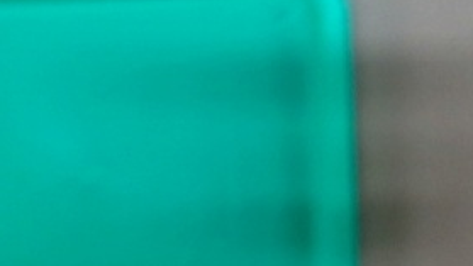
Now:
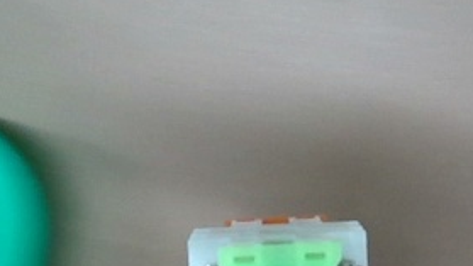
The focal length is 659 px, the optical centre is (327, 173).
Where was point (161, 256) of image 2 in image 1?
out of view
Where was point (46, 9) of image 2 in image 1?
out of view
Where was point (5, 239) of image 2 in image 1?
[329, 3]
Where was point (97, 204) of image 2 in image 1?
out of view
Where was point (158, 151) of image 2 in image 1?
out of view
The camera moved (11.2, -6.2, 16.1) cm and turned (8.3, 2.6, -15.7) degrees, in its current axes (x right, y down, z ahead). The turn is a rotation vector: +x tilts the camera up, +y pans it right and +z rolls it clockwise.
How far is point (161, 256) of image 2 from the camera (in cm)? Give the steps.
Match in image 1: out of view, so can't triangulate
Depth: about 24.3 cm
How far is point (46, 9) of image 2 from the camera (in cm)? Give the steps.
Match in image 1: out of view, so can't triangulate
Depth: about 22.6 cm
